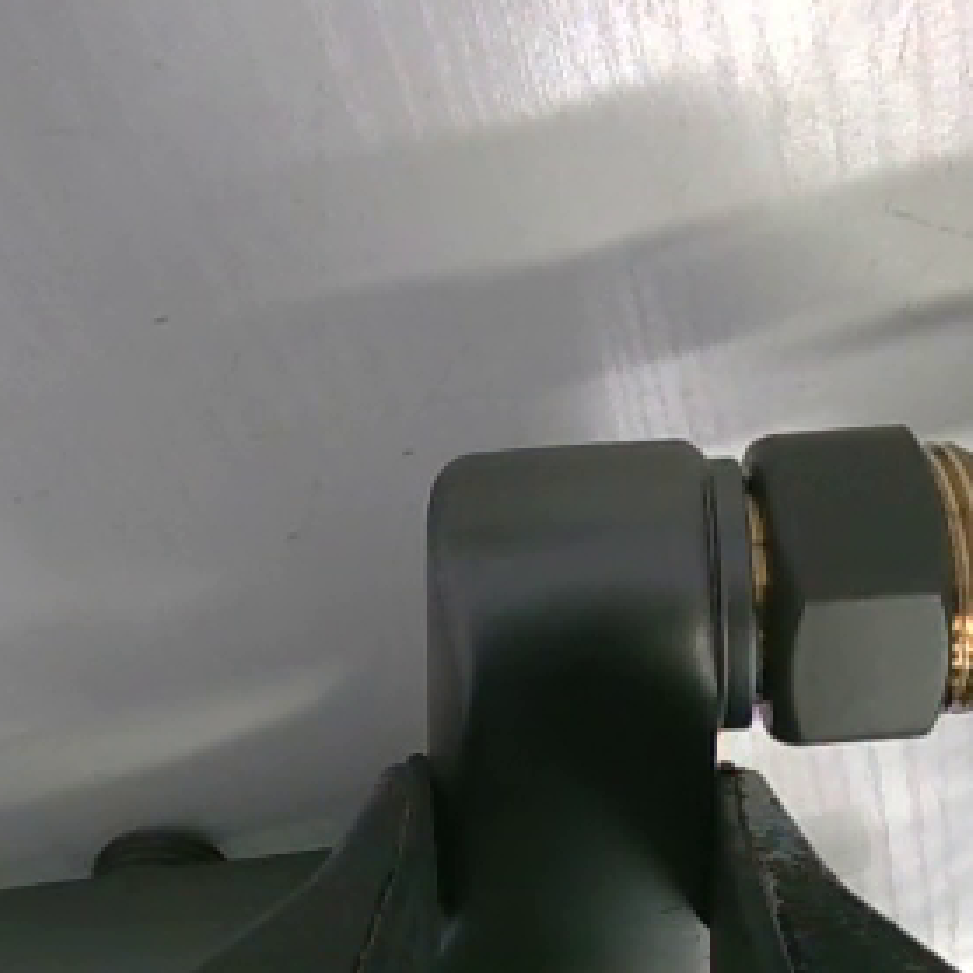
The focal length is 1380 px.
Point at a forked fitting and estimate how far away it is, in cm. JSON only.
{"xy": [915, 600], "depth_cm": 11.6}
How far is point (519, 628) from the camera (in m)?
0.118
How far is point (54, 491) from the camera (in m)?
0.154
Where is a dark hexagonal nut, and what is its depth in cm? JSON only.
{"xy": [852, 502], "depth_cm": 12.0}
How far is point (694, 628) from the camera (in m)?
0.118
